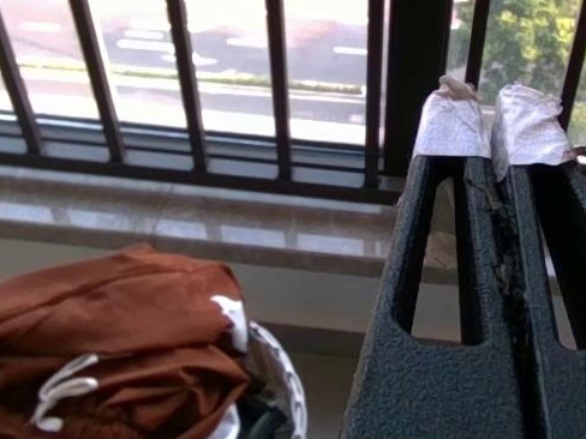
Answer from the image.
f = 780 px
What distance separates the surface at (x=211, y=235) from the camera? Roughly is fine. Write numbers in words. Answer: one thousand one hundred eighty-seven millimetres
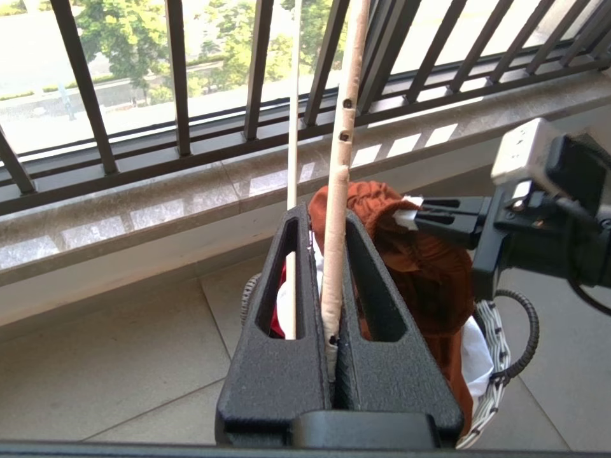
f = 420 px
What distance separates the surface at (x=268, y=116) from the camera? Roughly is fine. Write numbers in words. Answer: eight hundred fourteen millimetres
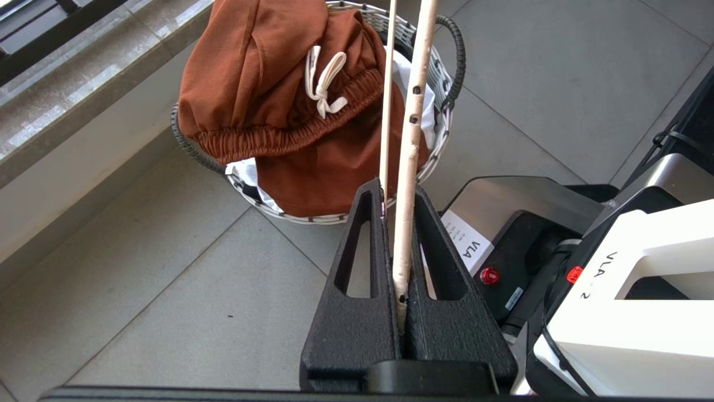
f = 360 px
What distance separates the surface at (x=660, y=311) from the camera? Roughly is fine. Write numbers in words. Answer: two hundred seventy-five millimetres
